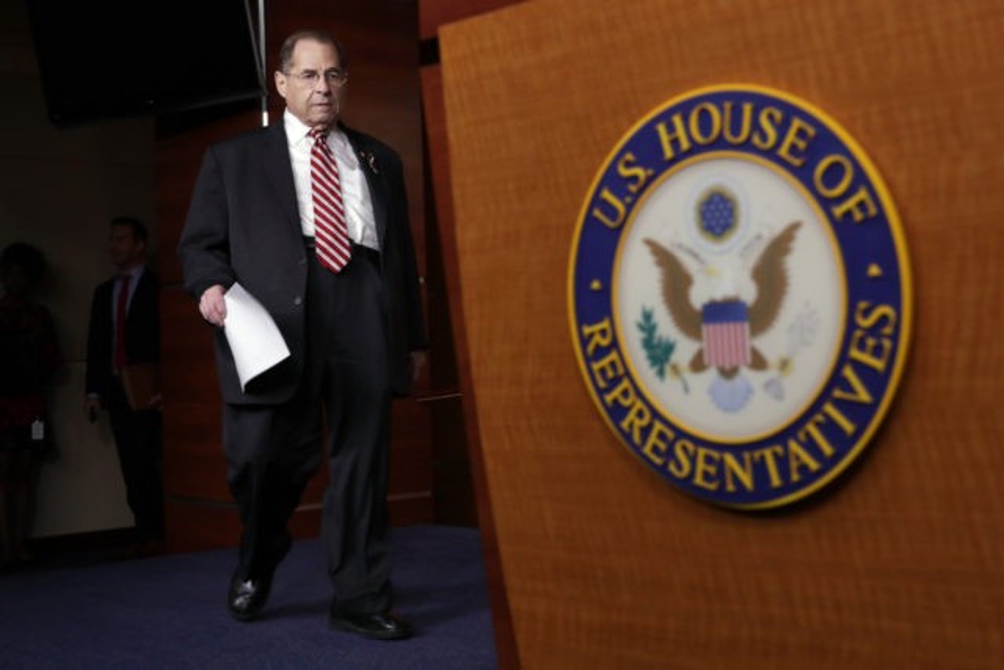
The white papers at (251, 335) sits 4718 mm from the camera.
